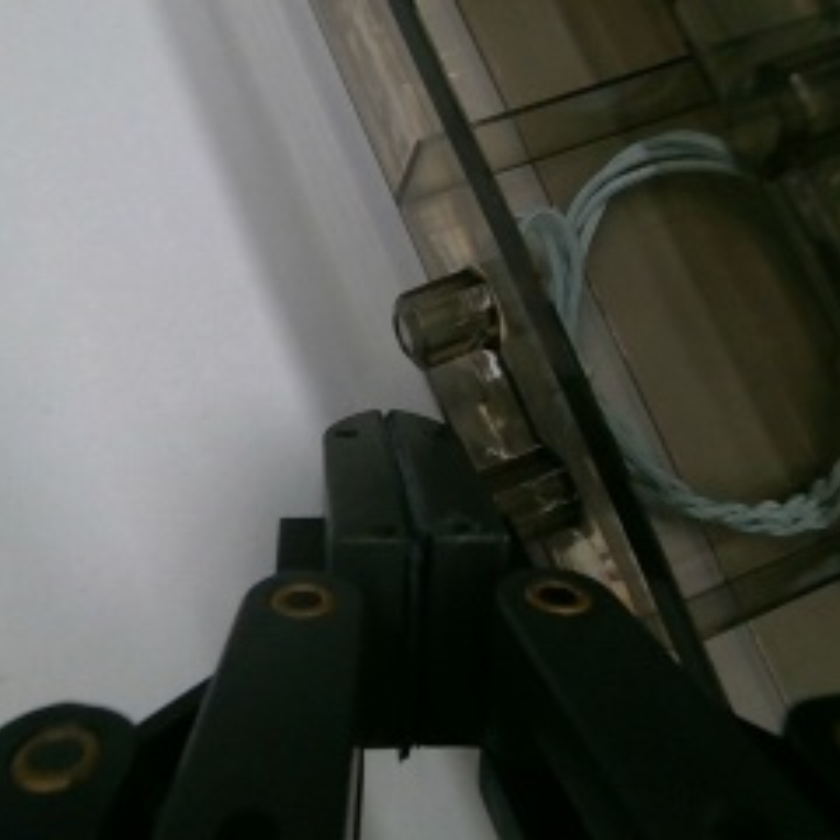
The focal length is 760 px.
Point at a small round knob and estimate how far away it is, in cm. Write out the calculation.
Pixel: (449, 320)
Endpoints: (398, 332), (495, 303)
Apparent size = √((495 - 398)² + (332 - 303)²) = 101 px
Physical size ≈ 1.2 cm
Depth = focal length × physical size / apparent size = 760 × 1.2 / 101 = 9.0 cm
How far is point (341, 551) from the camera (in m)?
0.071
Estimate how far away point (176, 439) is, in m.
0.114
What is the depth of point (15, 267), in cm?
11.6
